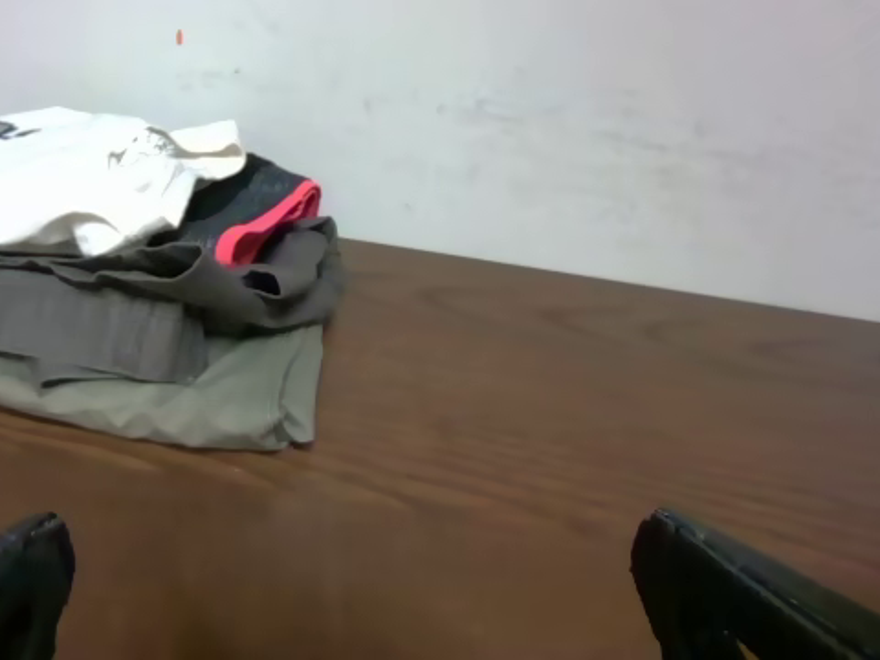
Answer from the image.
Give the horizontal offset in the image from the fingertips to the white cloth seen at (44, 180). Answer in metres.
Answer: 0.180 m left, more or less.
Give the along-axis distance from the fingertip plane to the white cloth. Answer in metres.
Answer: About 0.274 m.
